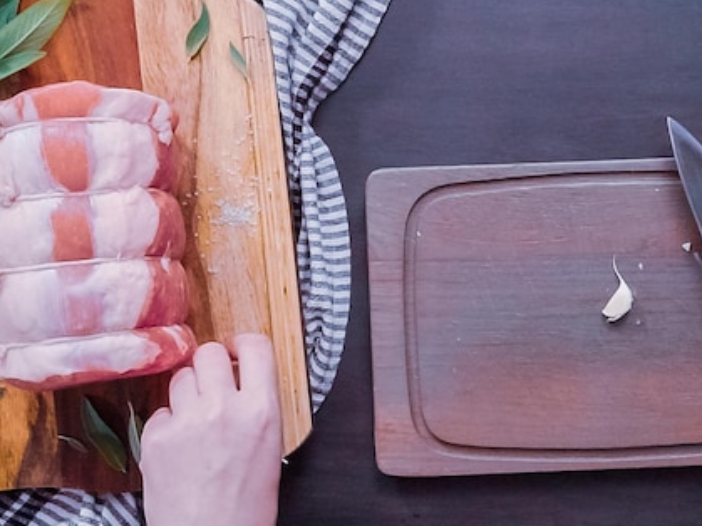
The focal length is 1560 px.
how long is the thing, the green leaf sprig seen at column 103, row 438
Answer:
My estimate is 49 mm.
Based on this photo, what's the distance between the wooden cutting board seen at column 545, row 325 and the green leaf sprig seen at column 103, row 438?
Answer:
My estimate is 267 mm.
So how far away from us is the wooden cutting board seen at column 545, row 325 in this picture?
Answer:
It's roughly 938 mm from the lens.
